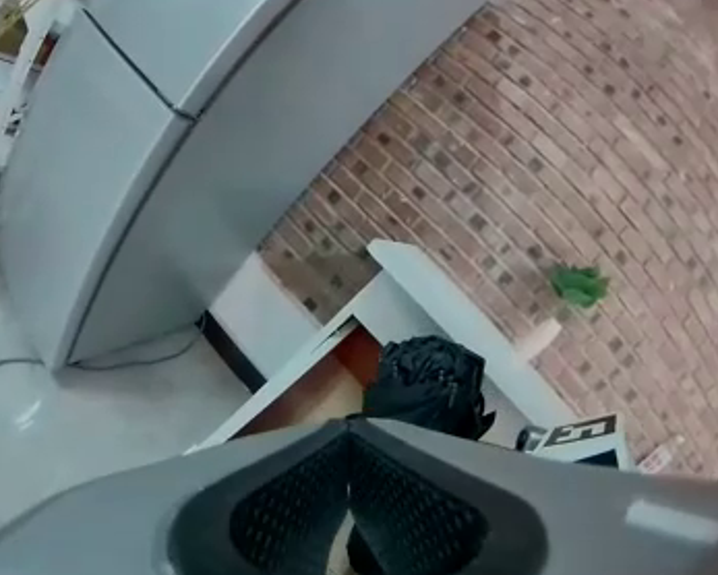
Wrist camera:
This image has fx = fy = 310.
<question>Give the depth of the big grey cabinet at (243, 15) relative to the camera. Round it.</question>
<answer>12 inches</answer>
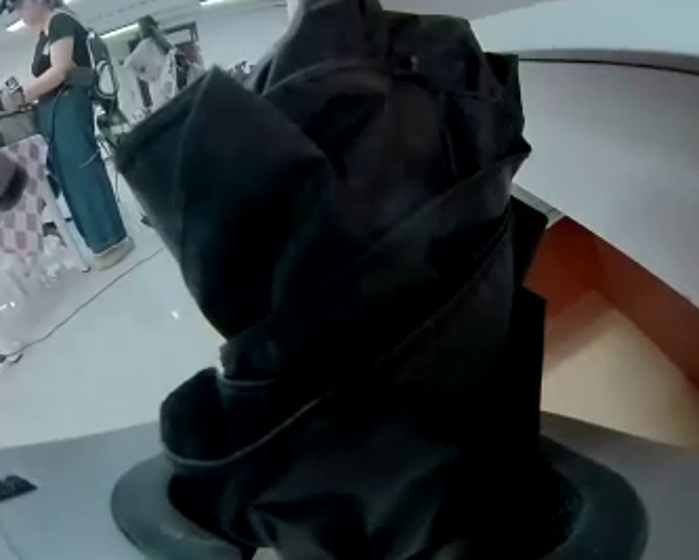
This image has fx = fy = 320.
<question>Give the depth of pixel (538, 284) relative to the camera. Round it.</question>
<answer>9 inches</answer>
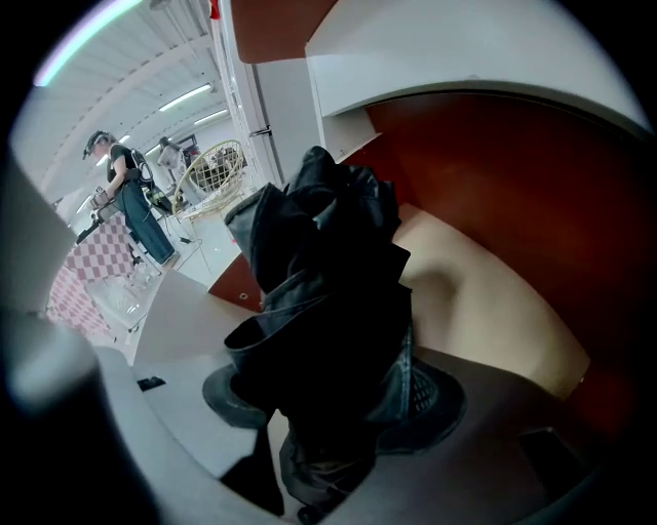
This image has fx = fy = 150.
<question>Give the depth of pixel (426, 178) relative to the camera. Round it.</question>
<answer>5 inches</answer>
